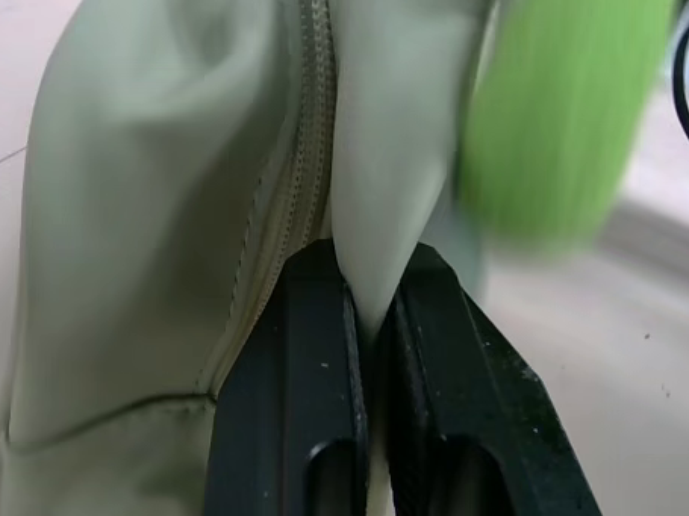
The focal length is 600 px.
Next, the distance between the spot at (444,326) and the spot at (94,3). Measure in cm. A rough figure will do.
approx. 9 cm
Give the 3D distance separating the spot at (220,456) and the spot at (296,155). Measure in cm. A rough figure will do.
approx. 5 cm
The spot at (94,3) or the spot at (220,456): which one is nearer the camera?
the spot at (220,456)
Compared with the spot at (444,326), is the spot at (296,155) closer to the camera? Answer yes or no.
no
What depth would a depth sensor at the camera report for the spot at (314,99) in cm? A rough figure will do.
approx. 9 cm
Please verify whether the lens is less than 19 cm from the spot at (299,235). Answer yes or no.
yes
